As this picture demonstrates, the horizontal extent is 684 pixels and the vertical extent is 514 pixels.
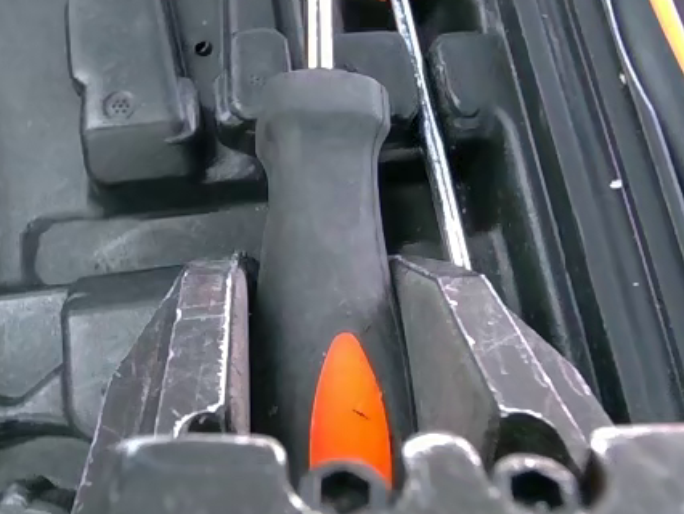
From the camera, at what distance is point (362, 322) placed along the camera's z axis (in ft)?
0.288

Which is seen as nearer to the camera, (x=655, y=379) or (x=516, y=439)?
(x=516, y=439)

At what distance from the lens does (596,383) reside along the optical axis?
0.372ft

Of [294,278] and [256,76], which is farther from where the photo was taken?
[256,76]

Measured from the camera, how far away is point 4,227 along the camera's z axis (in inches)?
4.73

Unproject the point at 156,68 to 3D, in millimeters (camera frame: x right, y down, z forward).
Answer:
(-35, -36, 116)

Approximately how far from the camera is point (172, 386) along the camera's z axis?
63mm

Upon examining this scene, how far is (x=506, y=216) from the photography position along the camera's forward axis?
12.5 cm

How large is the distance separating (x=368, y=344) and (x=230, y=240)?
4.8cm

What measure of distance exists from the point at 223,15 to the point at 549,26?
0.065 meters

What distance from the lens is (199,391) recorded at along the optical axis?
0.062 meters

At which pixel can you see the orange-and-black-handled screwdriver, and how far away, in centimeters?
(321, 244), 9.1 centimeters

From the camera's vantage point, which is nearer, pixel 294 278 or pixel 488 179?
pixel 294 278

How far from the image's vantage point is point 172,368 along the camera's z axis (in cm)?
6.6

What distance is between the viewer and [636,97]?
12.0 centimetres

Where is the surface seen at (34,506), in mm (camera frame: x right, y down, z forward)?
(-50, 41, 98)

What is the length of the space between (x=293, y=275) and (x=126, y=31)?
6.4cm

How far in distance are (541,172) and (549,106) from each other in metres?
0.012
